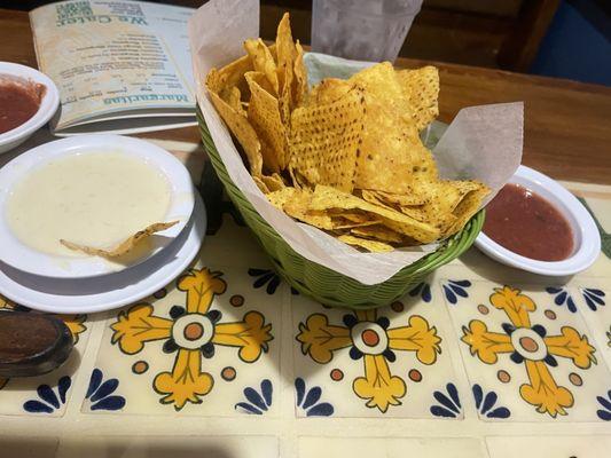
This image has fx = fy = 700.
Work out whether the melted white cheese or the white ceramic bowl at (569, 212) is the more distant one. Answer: the white ceramic bowl
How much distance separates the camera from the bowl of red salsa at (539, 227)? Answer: 517 mm
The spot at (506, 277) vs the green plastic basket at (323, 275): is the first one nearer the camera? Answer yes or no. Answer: no
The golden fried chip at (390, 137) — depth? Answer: 442 mm
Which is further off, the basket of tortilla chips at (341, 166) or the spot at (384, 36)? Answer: the spot at (384, 36)
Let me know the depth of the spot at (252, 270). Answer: 473 mm
